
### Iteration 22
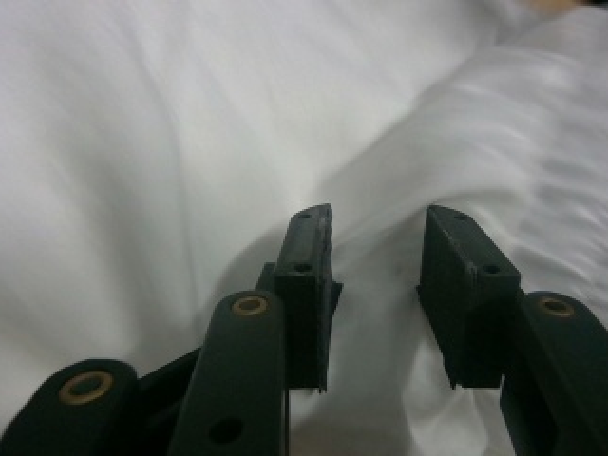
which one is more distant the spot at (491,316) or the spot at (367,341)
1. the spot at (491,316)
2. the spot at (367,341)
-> 2
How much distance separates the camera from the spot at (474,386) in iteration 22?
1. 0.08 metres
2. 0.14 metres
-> 1

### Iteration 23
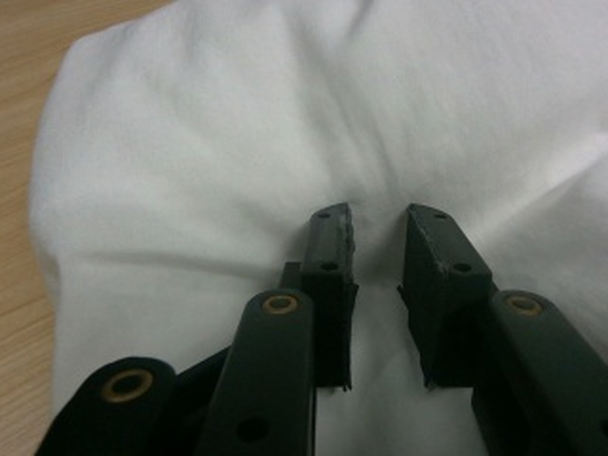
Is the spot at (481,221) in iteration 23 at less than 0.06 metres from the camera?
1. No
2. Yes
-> 1
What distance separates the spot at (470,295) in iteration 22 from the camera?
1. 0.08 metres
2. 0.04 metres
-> 1
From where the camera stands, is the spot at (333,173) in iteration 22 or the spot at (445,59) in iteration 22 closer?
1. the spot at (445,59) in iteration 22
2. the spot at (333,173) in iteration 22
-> 2
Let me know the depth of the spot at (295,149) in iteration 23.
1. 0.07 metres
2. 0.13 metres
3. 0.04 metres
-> 2
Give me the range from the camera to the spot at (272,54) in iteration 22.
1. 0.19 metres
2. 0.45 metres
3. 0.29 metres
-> 1
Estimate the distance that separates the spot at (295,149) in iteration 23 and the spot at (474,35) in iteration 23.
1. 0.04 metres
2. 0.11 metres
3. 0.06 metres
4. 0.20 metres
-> 3
